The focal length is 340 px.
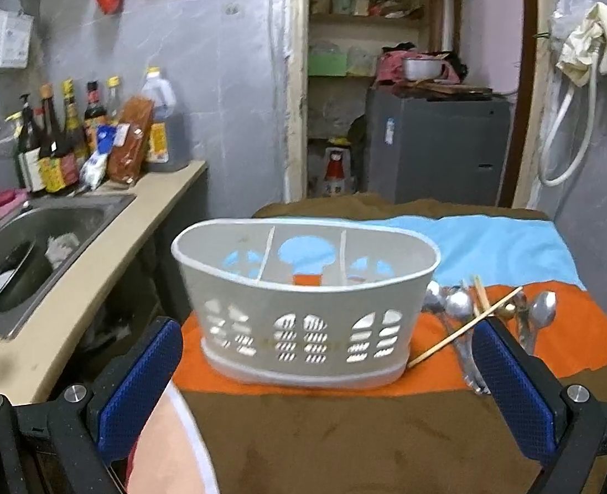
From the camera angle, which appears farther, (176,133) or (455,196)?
(455,196)

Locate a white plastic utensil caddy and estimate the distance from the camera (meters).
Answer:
(307, 309), 0.216 meters

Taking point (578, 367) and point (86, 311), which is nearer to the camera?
point (578, 367)

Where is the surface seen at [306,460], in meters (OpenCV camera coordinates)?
(0.000, 0.159, 0.218)

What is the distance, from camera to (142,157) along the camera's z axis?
27.87 inches

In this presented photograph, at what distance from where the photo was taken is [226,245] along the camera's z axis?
26.7 cm

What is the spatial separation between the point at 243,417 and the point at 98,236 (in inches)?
16.19

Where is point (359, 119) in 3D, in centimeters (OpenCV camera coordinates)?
(29.3, -66.5, 168.2)

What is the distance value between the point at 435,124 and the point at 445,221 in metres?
0.80

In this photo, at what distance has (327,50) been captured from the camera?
5.836ft

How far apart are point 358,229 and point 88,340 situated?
2.606 ft

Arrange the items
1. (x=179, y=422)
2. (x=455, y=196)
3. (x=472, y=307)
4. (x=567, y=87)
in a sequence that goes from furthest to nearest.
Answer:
1. (x=455, y=196)
2. (x=567, y=87)
3. (x=472, y=307)
4. (x=179, y=422)

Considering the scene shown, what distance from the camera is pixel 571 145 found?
75.3 centimetres

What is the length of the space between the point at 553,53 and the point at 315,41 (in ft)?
4.89

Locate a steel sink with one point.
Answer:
[30,248]

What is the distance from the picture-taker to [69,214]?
0.62 meters

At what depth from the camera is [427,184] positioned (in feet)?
4.06

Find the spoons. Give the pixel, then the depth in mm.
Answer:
(542, 309), 321 mm

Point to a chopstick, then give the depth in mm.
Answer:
(462,329), 311 mm

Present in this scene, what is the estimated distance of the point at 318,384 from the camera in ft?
0.87

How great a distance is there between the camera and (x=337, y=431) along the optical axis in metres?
0.24
